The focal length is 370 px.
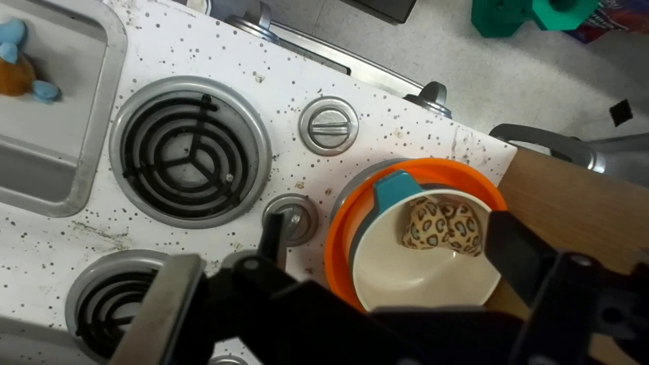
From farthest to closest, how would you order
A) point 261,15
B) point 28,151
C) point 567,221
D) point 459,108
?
point 459,108 > point 28,151 > point 261,15 > point 567,221

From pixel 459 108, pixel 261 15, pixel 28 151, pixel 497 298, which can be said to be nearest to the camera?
pixel 497 298

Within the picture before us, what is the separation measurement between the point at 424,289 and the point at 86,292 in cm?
31.7

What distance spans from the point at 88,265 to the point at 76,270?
0.52 inches

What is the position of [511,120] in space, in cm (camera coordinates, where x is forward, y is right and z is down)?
(100.4, 50.5, -16.9)

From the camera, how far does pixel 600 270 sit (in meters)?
0.112

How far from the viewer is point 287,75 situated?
1.093ft

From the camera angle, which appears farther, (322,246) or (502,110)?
(502,110)

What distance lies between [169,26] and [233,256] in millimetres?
215

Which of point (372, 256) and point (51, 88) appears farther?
point (51, 88)

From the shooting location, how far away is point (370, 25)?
3.002ft

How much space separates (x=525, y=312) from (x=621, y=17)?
87.6 cm

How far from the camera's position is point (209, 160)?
1.129 ft

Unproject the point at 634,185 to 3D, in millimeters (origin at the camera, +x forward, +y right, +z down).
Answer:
(248, 206, 2)

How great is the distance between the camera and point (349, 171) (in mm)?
357

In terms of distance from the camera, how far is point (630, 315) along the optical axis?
0.111 metres

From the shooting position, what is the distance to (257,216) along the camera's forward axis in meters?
0.361

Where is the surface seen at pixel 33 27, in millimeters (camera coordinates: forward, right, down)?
(365, -285, -153)

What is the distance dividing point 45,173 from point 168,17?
0.205 meters

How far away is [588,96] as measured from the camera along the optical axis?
3.288 ft

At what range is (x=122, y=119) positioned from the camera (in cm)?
32.5

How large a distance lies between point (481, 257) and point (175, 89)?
29.8 cm

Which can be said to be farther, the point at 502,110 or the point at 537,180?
the point at 502,110
